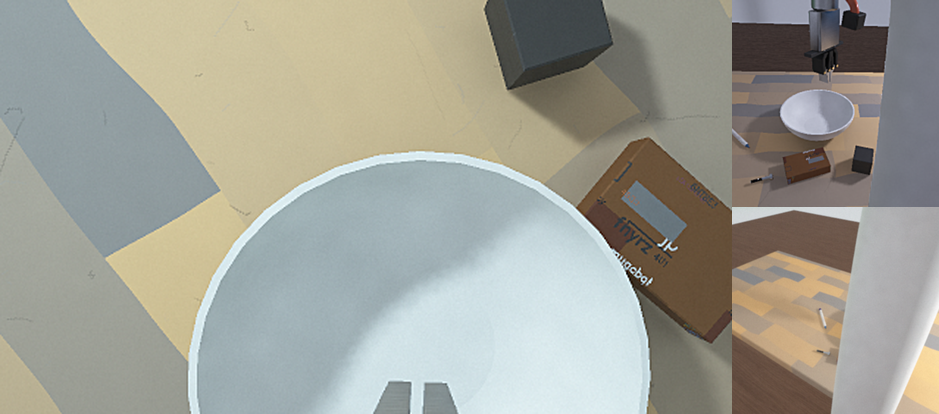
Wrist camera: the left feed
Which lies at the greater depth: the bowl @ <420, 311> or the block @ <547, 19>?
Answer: The bowl
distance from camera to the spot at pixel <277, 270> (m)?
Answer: 0.219 meters
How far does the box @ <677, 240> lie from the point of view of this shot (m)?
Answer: 0.211 meters
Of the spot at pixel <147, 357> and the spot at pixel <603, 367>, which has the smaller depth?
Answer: The spot at pixel <603, 367>
